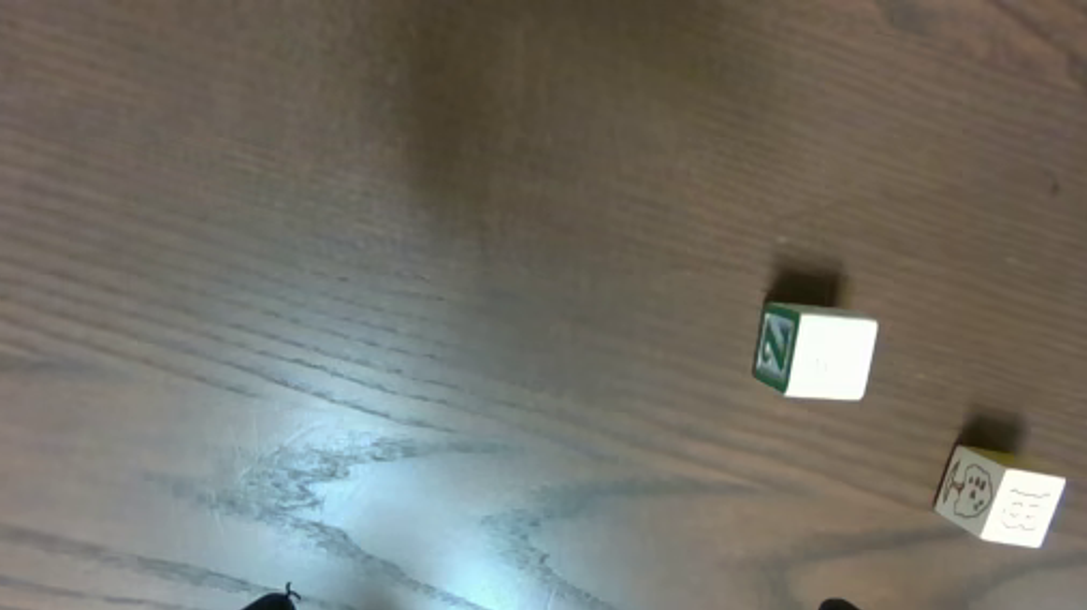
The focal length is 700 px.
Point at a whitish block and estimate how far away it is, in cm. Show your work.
Position in the image: (995, 497)
Opposite edges: (982, 539), (1013, 458)
Size in the image = √((1013 − 982)² + (539 − 458)²) = 87 px
Actual size ≈ 3.4 cm
Depth = focal length × actual size ÷ size in the image = 700 × 3.4 ÷ 87 = 27.4 cm
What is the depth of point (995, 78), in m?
0.261
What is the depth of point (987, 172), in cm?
26.9
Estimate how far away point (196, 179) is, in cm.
22.6
